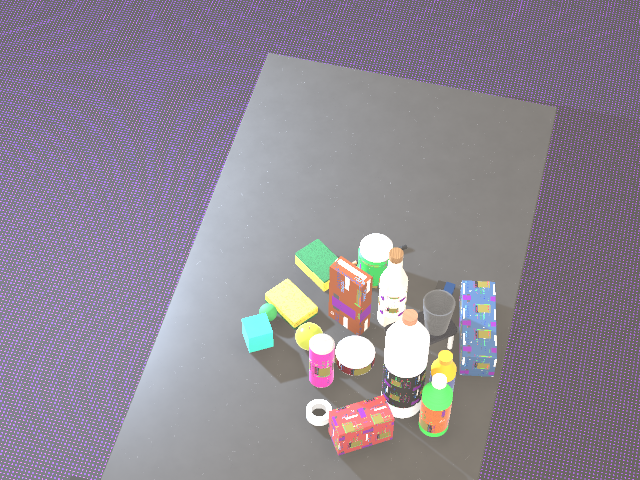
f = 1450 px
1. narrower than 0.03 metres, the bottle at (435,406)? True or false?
false
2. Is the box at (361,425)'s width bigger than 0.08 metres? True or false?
true
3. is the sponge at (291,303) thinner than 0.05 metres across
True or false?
false
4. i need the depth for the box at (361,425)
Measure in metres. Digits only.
2.9
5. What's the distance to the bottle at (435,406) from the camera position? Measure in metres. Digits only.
2.9
